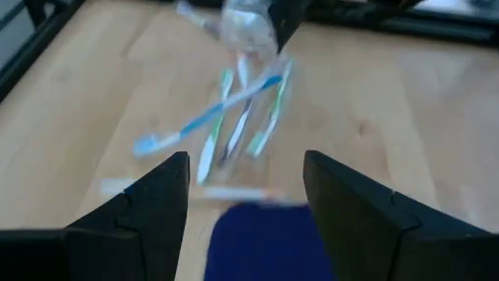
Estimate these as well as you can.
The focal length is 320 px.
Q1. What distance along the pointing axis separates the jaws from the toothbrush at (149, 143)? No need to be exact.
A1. 24 cm.

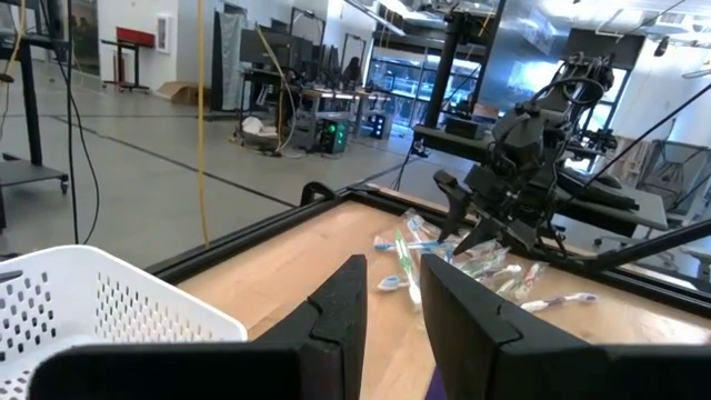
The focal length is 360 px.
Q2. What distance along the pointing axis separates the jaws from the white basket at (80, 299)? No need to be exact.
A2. 16 cm.

